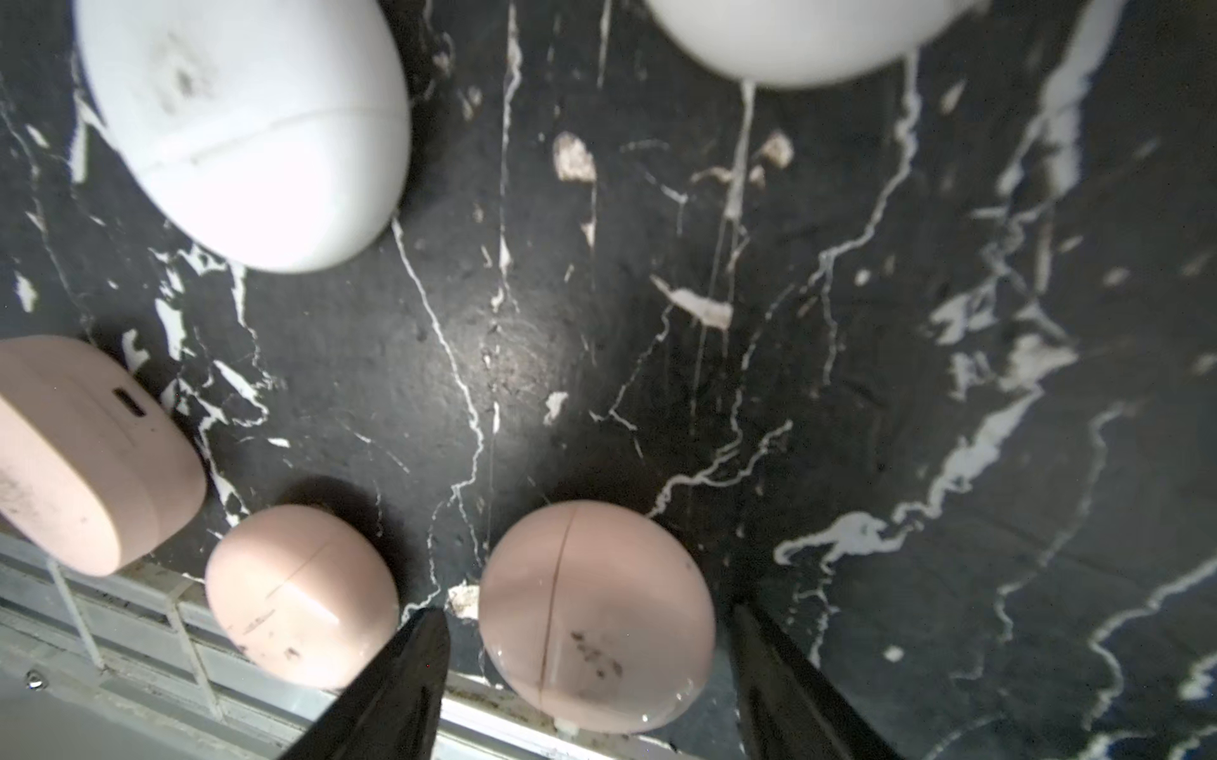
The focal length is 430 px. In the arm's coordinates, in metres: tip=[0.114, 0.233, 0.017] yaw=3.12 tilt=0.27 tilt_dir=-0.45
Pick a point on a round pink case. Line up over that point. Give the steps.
Round pink case: pixel (596, 616)
Where the gripper would land: (592, 627)
Gap right in the image ≈ 0.003 m
Gap up in the image ≈ 0.016 m
Image right, in the arm's axes = (cos(yaw), sin(yaw)) = (cos(3.12), sin(3.12)) = (-1.000, 0.022)
Image up, in the arm's axes = (-sin(yaw), cos(yaw)) = (-0.022, -1.000)
Move = gap right × image right + gap up × image up = 0.003 × (-1.000, 0.022) + 0.016 × (-0.022, -1.000) = (-0.003, -0.016) m
Goal = tip + move = (0.114, 0.233) + (-0.003, -0.016) = (0.111, 0.217) m
Length of the move = √((-0.003)² + (-0.016)²) = 0.016 m
Lined up already (within 0.02 m)? 0.016 < 0.02, so yes
